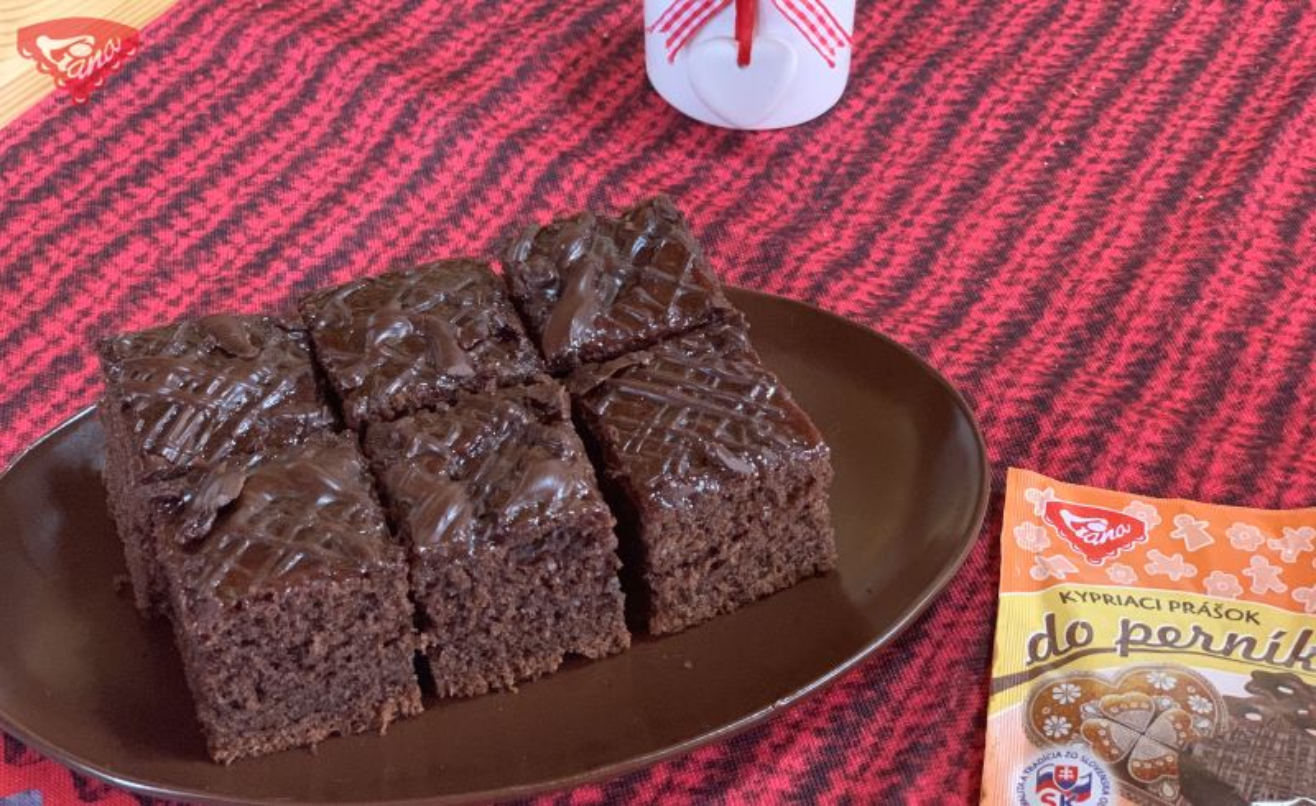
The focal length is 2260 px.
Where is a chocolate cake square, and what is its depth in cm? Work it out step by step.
Pixel: (288, 599)
Opposite edges: (268, 448), (308, 744)
Size in the image = √((308 − 268)² + (744 − 448)²) = 299 px
Physical size ≈ 6.2 cm
Distance from the camera = focal length × physical size / size in the image = 2260 × 6.2 / 299 = 46.9 cm
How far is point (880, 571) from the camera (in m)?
0.516
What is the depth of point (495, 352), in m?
0.517
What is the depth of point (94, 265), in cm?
62.7
